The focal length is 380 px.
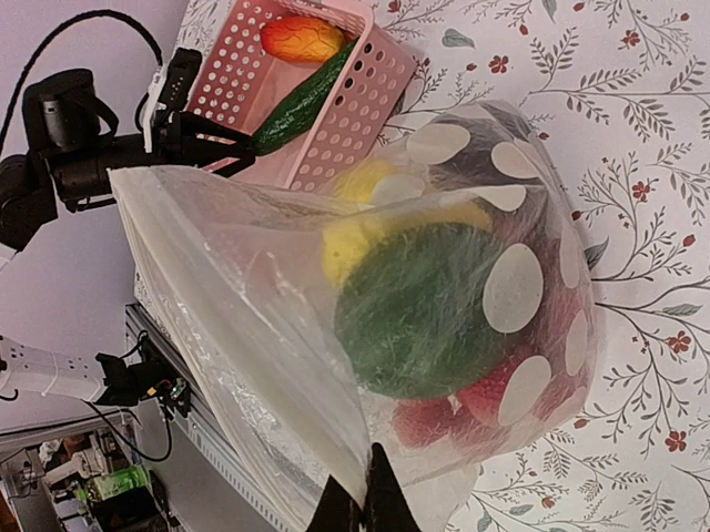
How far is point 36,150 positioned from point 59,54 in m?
0.43

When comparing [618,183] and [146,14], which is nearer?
[618,183]

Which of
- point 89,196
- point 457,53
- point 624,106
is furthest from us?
point 89,196

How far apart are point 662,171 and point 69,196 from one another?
486 mm

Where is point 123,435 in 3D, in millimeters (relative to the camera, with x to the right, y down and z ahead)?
(-688, 504, 892)

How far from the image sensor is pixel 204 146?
12.52 inches

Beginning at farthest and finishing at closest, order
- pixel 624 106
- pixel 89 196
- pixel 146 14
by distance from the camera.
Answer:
pixel 146 14 → pixel 89 196 → pixel 624 106

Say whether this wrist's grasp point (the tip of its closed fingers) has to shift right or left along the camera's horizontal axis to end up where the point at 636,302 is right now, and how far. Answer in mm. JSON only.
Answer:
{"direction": "right", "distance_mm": 187}

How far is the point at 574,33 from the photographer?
0.21m

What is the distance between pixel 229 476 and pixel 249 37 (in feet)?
2.04

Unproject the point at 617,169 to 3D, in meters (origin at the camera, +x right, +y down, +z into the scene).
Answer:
(0.176, -0.064, 0.209)

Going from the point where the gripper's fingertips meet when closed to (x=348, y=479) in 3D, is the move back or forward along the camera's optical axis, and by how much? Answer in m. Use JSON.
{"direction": "back", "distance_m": 0.022}

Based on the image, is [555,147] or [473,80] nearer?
[555,147]

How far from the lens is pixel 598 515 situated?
0.21 m

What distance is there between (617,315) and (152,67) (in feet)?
2.66

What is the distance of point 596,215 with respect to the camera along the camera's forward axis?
0.22 meters

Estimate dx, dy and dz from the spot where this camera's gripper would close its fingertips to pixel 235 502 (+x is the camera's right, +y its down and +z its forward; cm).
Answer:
(-20.3, 34.4, 42.8)

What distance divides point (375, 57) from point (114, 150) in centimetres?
24.5

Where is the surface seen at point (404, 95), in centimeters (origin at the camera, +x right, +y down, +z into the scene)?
(4.1, -14.6, 30.4)

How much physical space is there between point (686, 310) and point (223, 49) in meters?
0.48

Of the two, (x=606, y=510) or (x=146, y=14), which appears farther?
(x=146, y=14)

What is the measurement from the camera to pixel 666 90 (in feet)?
0.59

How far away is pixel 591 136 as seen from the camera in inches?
8.55

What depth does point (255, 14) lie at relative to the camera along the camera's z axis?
1.115 feet

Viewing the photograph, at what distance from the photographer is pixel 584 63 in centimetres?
21.2

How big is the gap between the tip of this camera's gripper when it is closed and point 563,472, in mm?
242

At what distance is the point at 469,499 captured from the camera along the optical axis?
0.28 metres
